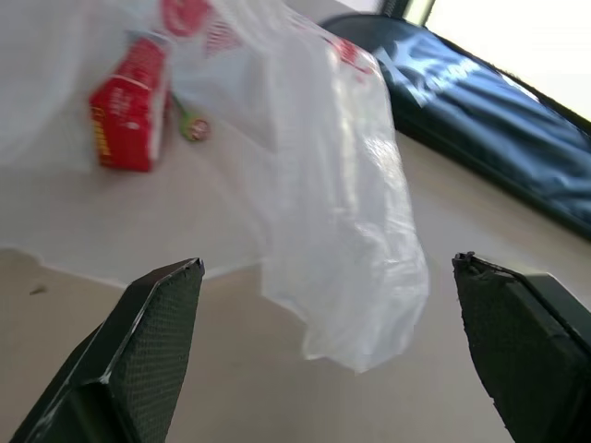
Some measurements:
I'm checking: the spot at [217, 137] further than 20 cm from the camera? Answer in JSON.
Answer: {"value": true}
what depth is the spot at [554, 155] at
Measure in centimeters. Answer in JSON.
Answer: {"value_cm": 40}
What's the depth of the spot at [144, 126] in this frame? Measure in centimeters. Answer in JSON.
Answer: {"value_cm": 25}
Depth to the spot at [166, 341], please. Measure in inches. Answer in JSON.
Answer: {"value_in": 3}
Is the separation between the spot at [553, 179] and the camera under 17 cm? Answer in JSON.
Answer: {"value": false}
